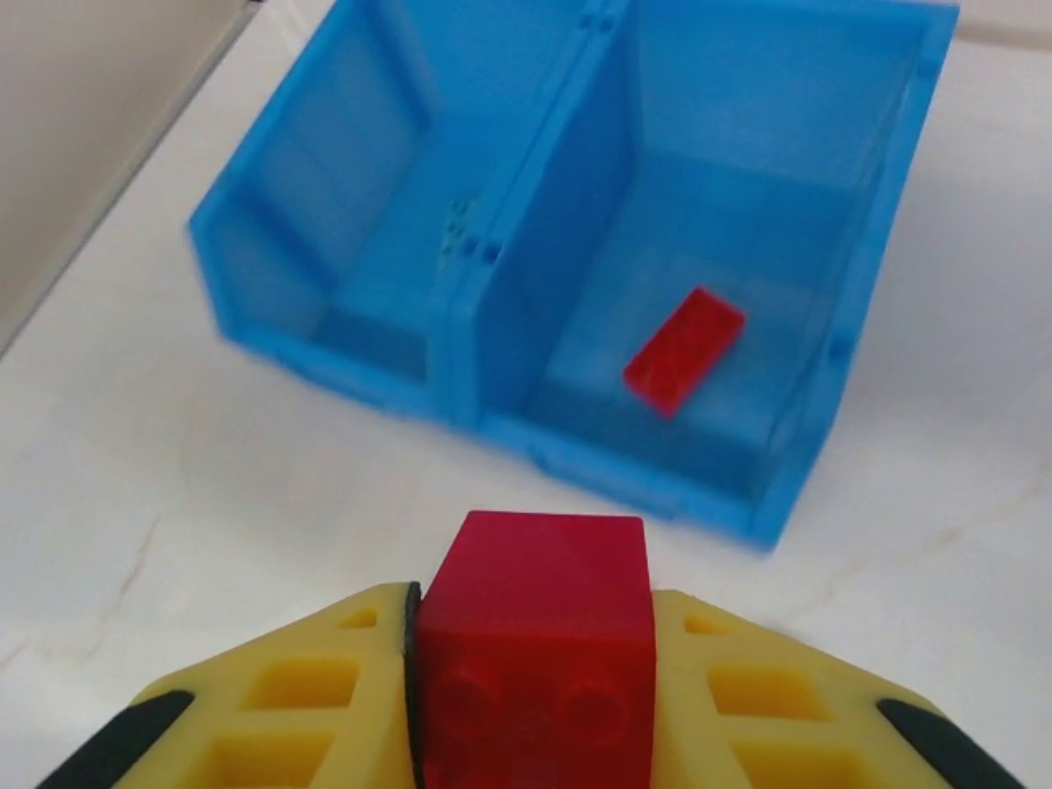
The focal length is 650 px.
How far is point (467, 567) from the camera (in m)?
0.09
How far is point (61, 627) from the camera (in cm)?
37.2
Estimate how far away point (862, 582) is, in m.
0.30
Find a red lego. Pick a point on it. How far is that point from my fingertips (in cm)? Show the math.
Where the fingertips would meet: pixel (532, 625), depth ≈ 9.4 cm
Red lego: pixel (535, 620), depth ≈ 7.4 cm
Ahead = object depth - fingertip depth = 7.4 - 9.4 = -2.0 cm
Right of the fingertips ≈ 0.0 cm
Down from the fingertips ≈ -0.8 cm
Straight-line distance = sqrt(ahead^2 + right^2 + down^2) = sqrt((-2.0)^2 + 0.0^2 + (-0.8)^2) = 2.2 cm
